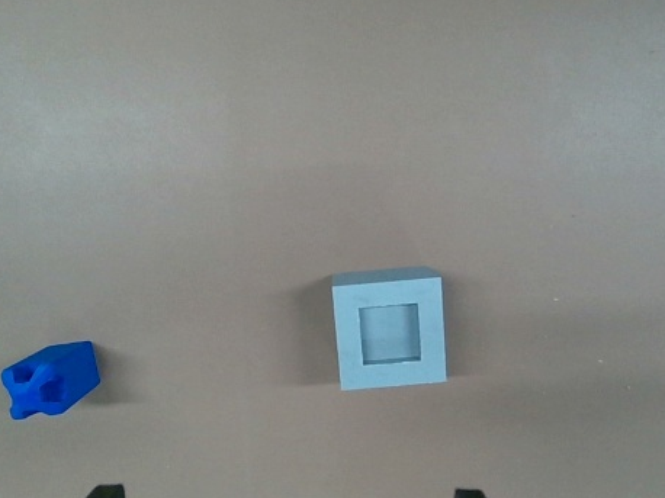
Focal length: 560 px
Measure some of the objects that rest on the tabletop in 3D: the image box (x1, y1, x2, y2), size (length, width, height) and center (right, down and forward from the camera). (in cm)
blue plastic block: [1, 341, 100, 420]; [5.1, 4.9, 9.1]; [-25.0, 11.3, 49.9] cm

